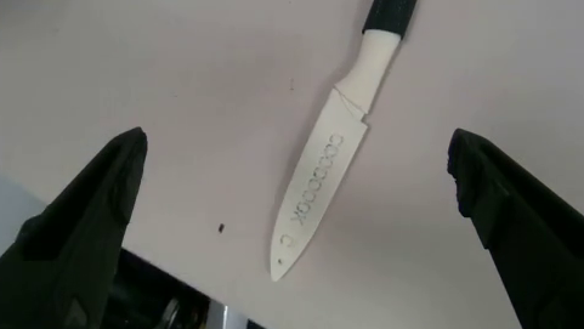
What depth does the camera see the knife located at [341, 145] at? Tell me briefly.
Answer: Looking through the camera, the knife located at [341, 145] is about 217 mm away.
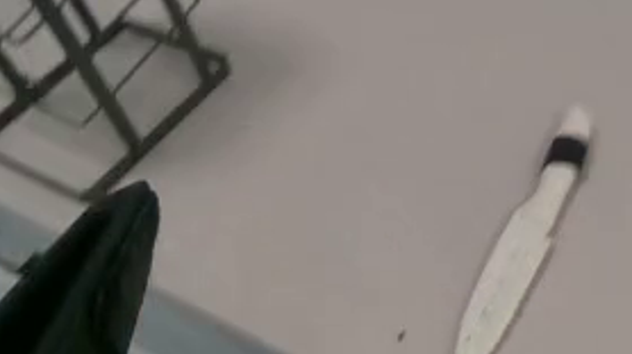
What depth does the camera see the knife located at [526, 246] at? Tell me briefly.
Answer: Looking through the camera, the knife located at [526, 246] is about 370 mm away.
